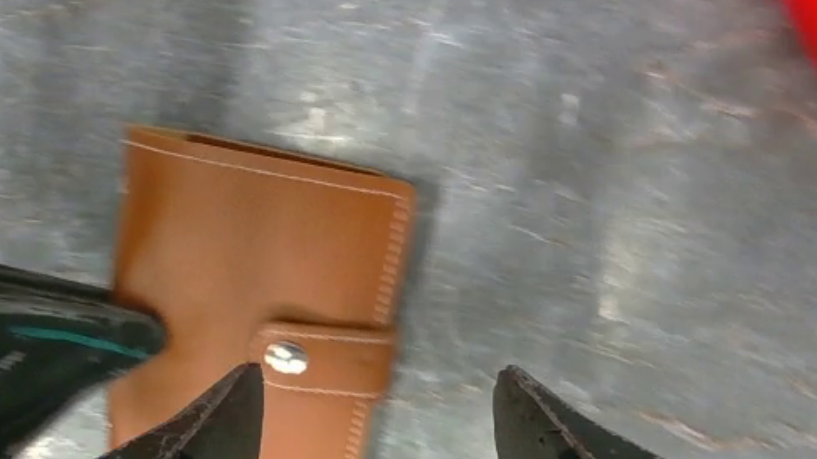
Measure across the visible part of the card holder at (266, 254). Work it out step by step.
True size ≈ 7.6 cm
Opposite edges: (128, 305), (393, 340)
Size in the image = √((393 - 128)² + (340 - 305)²) = 267 px
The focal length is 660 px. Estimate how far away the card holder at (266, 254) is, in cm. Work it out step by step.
Distance from the camera = focal length × true size / size in the image = 660 × 7.6 / 267 = 18.8 cm
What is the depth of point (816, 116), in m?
0.16
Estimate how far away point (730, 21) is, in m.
0.16
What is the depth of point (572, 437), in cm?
9.9
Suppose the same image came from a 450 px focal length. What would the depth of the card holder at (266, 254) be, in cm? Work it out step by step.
Distance from the camera = focal length × true size / size in the image = 450 × 7.6 / 267 = 12.8 cm
